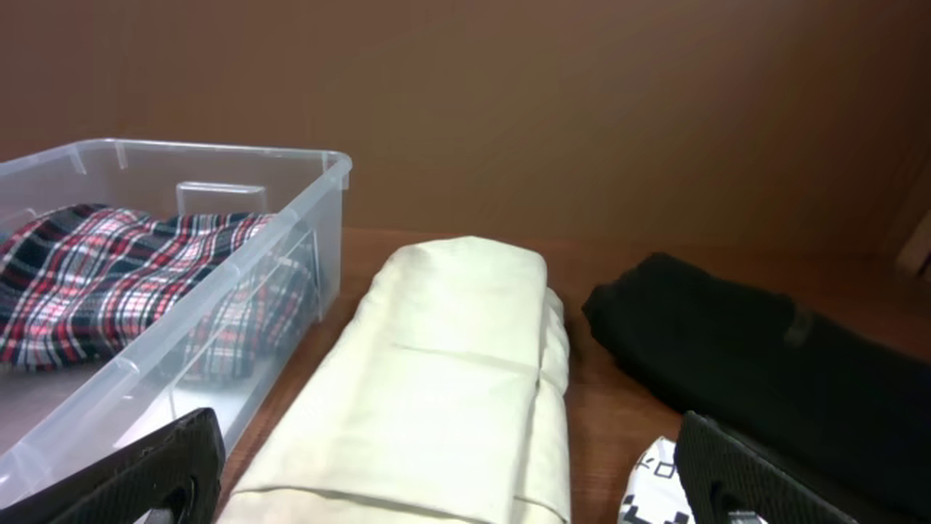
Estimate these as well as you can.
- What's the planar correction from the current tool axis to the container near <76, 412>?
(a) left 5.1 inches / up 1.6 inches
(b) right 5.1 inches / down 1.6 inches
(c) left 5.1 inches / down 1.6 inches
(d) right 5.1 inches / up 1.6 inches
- c
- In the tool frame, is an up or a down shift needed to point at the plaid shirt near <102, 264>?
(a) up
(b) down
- b
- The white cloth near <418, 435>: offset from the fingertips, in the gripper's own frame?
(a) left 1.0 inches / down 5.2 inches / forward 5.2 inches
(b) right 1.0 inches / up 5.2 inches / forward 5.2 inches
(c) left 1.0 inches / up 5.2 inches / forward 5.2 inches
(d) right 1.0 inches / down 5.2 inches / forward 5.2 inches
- a
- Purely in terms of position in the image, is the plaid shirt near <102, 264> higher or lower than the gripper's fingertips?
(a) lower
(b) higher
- b
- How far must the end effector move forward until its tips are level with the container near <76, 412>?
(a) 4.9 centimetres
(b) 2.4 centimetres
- a
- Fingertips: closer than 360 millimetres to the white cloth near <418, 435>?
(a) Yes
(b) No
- a
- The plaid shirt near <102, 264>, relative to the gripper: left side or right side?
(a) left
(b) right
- a
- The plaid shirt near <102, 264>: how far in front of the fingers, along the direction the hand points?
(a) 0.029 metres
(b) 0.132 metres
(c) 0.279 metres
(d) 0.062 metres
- c
